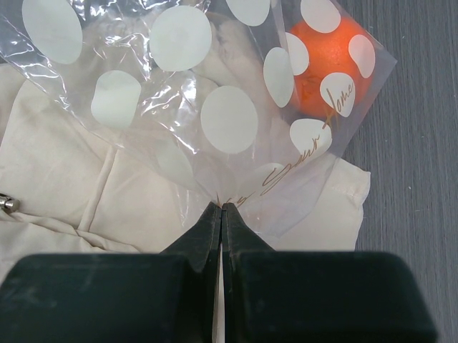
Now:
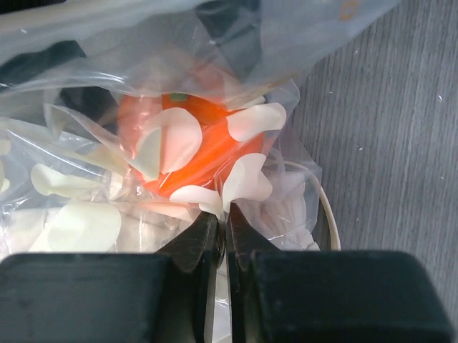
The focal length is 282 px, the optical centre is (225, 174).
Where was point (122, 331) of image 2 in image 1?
on the gripper
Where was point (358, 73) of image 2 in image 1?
out of view
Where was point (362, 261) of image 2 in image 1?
on the gripper
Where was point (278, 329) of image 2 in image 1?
on the gripper
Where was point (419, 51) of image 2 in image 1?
out of view
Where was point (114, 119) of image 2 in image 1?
out of view
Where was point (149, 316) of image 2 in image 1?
on the gripper
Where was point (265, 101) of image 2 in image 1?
out of view
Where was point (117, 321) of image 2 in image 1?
on the gripper
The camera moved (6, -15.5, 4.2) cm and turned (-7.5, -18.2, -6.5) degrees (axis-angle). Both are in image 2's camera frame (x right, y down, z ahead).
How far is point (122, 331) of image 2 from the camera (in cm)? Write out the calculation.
In image 1: it moves with the camera, so can't triangulate
Depth by eye ≈ 3.0 cm
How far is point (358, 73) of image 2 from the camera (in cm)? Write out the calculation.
In image 1: out of view, so can't triangulate
Depth by eye ≈ 17.5 cm
